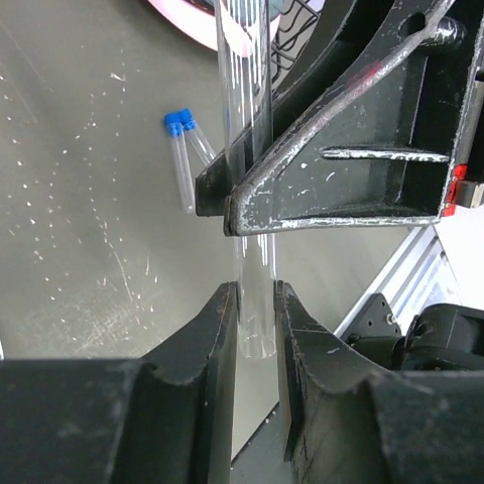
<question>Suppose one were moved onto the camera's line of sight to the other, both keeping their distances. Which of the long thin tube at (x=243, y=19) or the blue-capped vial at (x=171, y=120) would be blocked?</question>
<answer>the blue-capped vial</answer>
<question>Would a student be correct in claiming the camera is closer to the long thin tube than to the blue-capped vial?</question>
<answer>yes</answer>
